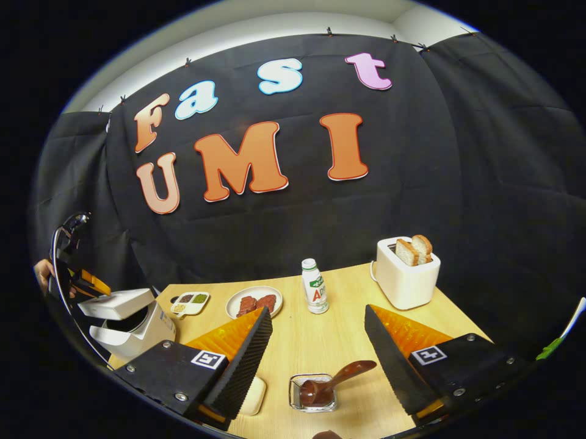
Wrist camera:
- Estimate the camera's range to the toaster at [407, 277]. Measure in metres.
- Approx. 0.397 metres.
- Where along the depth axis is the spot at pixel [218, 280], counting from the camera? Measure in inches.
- Approx. 37.5 inches.
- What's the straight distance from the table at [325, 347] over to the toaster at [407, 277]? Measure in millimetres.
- Approx. 285 millimetres.
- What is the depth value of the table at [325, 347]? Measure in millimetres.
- Approx. 380 millimetres.
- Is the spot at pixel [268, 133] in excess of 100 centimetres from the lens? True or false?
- False.
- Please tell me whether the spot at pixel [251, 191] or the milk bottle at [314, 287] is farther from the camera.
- The spot at pixel [251, 191].
